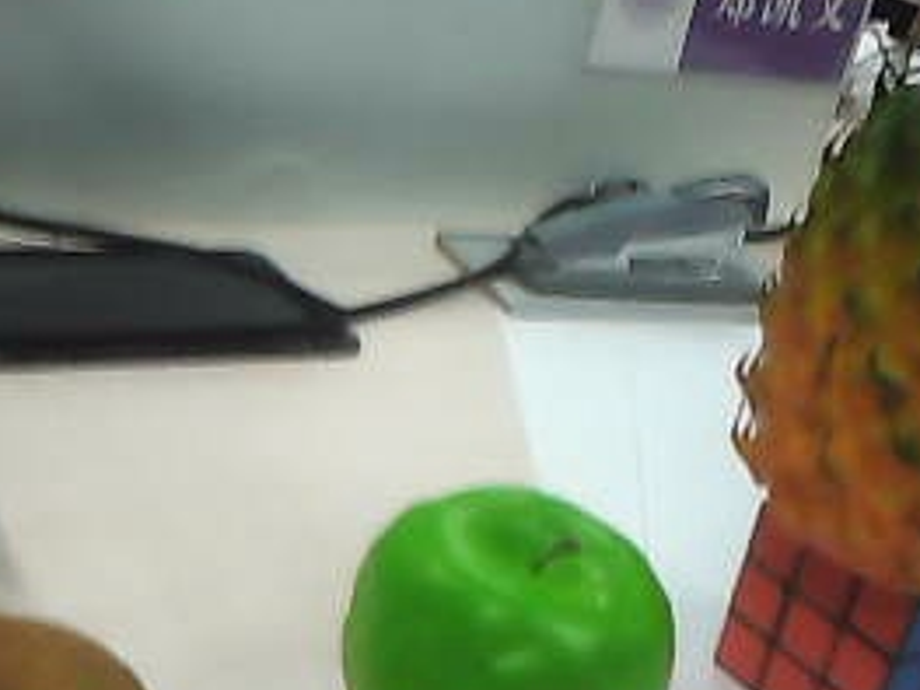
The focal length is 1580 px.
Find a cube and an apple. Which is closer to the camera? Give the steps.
Cube: at (883, 677), depth ~ 42.3 cm
Apple: at (508, 628), depth ~ 35.7 cm
Compare the depths: 35.7 < 42.3
Closer to the camera: apple
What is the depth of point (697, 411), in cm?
65.0
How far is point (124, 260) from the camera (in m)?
0.667
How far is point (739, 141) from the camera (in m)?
0.881
